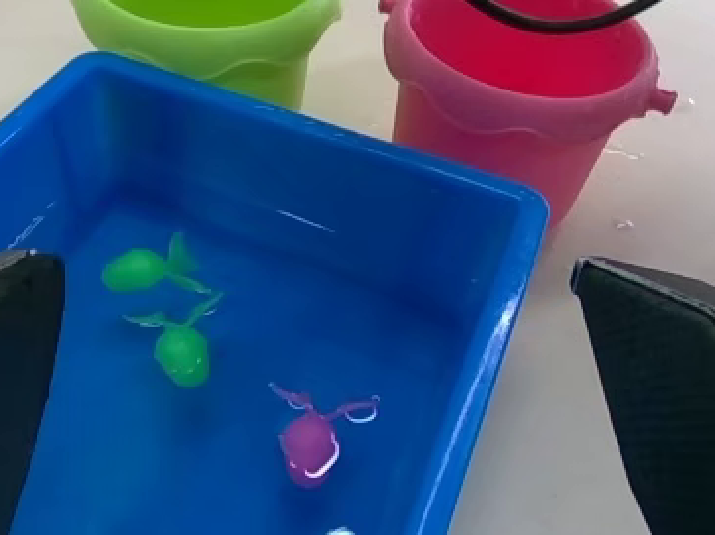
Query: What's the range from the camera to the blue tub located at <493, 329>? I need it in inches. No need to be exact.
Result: 9 in
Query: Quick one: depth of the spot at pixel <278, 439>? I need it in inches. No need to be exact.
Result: 11 in
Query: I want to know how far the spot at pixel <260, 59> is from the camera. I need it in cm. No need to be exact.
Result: 30 cm
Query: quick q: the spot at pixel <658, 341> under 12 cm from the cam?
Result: yes
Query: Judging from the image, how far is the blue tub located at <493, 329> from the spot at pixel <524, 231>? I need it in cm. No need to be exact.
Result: 4 cm
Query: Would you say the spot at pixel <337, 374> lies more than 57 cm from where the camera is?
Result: no
